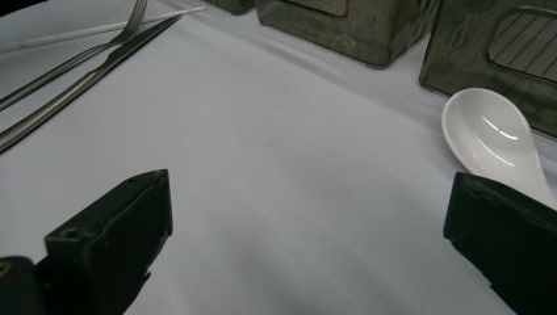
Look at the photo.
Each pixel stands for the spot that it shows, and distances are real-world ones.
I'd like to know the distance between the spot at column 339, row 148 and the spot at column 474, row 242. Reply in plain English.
roughly 0.10 m
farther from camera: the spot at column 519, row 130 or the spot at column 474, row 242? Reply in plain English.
I think the spot at column 519, row 130.
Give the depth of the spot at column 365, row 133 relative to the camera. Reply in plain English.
That's 0.18 m.
